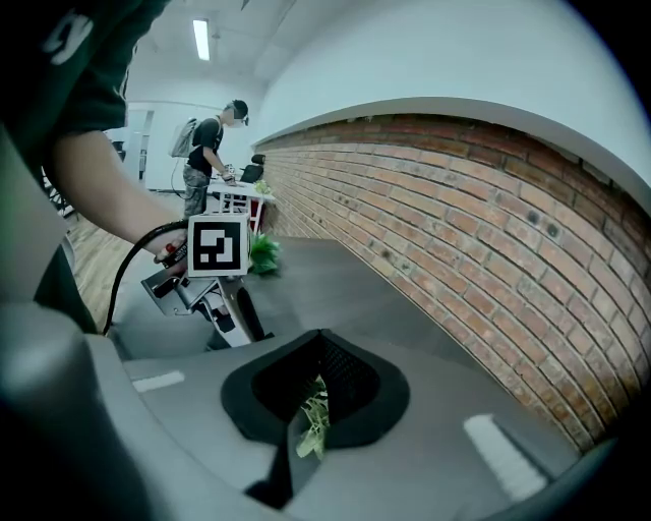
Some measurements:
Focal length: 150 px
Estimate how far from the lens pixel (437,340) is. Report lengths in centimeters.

35.8 centimeters

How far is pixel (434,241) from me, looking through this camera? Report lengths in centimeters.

45.3 centimeters

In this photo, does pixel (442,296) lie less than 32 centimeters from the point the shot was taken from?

No

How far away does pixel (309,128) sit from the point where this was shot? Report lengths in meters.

1.095 meters

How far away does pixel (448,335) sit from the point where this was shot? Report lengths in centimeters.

38.7 centimeters

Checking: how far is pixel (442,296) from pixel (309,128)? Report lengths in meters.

1.473 meters

